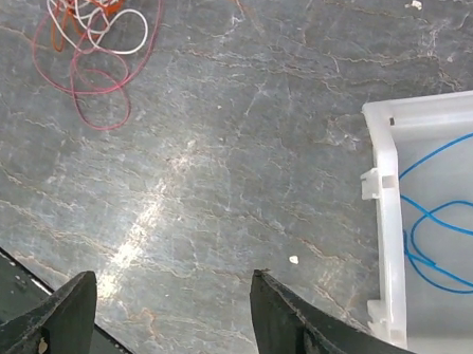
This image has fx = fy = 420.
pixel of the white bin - (387,189)
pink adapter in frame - no
